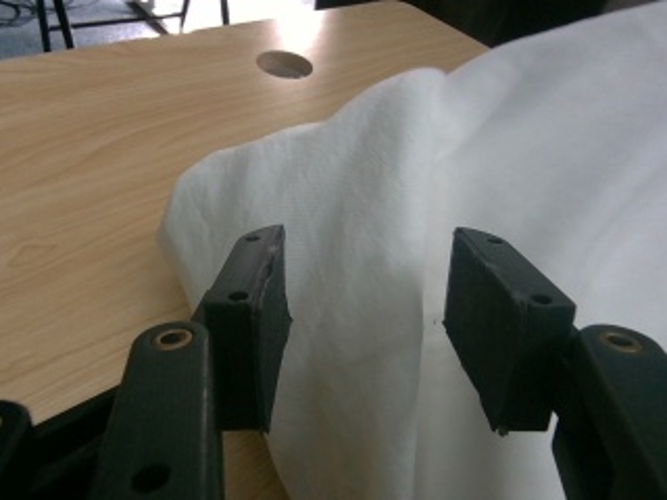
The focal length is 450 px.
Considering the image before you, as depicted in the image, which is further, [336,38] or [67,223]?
[336,38]

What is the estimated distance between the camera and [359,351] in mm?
102

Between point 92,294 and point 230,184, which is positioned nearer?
point 230,184

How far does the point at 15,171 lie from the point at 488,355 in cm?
27.7

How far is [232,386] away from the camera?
0.252 ft

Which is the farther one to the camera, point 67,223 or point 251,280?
point 67,223

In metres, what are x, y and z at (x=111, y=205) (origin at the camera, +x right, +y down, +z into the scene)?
(-0.123, -0.025, 0.248)

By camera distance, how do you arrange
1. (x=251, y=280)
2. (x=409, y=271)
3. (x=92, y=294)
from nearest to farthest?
(x=251, y=280), (x=409, y=271), (x=92, y=294)

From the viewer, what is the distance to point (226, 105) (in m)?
0.34

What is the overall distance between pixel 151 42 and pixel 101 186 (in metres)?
0.19

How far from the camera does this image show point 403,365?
0.10 metres

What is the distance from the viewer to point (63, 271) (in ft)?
0.70

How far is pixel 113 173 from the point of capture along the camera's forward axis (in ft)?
0.87

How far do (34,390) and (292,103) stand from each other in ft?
0.86

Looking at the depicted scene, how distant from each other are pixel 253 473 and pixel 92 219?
0.16 meters

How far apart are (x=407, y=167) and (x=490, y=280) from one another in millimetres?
47

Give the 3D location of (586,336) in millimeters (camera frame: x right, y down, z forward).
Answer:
(38, 13, 69)

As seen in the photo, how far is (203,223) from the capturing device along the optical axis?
16.2 cm

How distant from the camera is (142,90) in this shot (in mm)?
329

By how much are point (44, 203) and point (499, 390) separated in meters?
0.25

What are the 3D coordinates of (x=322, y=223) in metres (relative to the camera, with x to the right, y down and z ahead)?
(-0.003, -0.007, 0.126)

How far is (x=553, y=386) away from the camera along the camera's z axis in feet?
0.24

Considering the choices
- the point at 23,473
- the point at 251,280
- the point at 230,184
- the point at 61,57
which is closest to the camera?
the point at 23,473
